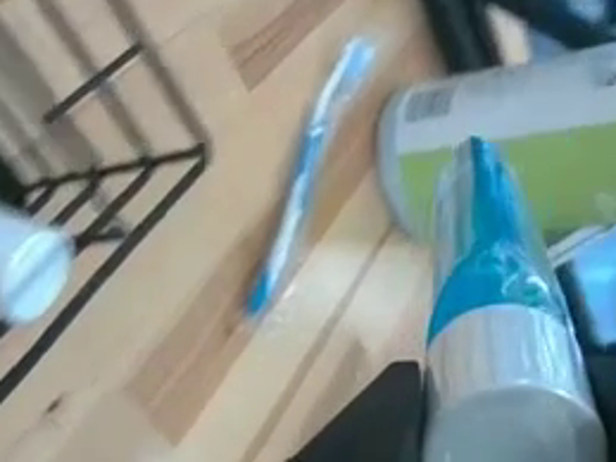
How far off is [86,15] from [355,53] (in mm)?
188

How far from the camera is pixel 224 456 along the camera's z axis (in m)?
0.359

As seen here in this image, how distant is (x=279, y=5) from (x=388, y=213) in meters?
0.147

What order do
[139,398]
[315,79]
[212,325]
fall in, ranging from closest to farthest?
[139,398], [212,325], [315,79]

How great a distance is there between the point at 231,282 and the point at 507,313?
28.4cm

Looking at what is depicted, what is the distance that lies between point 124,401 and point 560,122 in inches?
10.50

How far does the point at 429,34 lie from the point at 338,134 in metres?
0.157

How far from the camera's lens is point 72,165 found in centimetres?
31.4

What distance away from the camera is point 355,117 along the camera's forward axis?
0.480 meters

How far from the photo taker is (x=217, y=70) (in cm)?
38.5

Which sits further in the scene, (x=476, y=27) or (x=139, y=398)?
(x=476, y=27)

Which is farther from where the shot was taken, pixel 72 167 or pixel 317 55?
pixel 317 55

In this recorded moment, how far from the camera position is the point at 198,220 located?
36.4cm

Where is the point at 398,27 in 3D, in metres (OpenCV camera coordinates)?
(0.064, -0.141, 0.534)

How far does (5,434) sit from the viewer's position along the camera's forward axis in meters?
0.280

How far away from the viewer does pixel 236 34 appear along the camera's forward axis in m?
0.399

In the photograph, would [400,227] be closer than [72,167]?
No

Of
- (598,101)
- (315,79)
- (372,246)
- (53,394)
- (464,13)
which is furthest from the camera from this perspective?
(464,13)

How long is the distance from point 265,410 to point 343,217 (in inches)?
5.05

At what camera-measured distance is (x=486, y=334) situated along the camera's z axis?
9.5cm

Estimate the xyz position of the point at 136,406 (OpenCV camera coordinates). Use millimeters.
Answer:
(-67, 71, 324)

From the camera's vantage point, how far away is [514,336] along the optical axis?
0.308 feet

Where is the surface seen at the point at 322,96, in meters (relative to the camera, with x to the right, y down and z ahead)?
(0.010, -0.076, 0.445)
